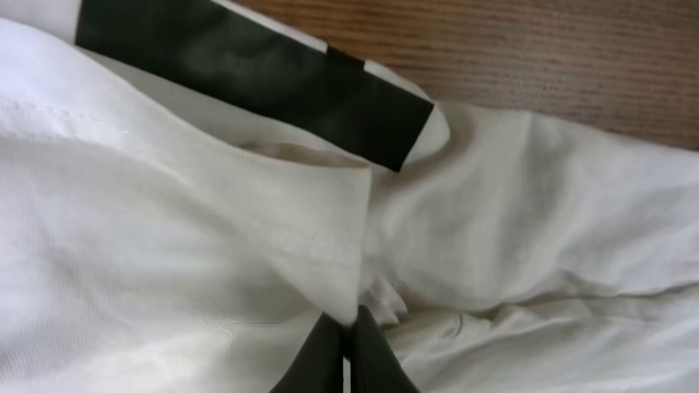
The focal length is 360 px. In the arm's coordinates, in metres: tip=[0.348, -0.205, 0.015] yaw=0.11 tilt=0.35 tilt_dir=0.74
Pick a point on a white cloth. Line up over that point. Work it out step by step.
White cloth: pixel (186, 240)
Where the gripper would land: (326, 280)
Error right in the picture ≈ -0.041 m
Error up in the picture ≈ 0.018 m
Picture right, in the arm's axes = (cos(yaw), sin(yaw)) = (cos(0.11), sin(0.11)) = (0.994, 0.110)
Picture up, in the arm's axes = (-sin(yaw), cos(yaw)) = (-0.110, 0.994)
Move = error right · picture right + error up · picture up = -0.041 · (0.994, 0.110) + 0.018 · (-0.110, 0.994) = (-0.043, 0.013) m
Goal = tip + move = (0.348, -0.205) + (-0.043, 0.013) = (0.305, -0.192) m
Length of the move = √((-0.043)² + 0.013²) = 0.045 m
Already lined up (within 0.02 m)? 0.045 ≥ 0.02, so no
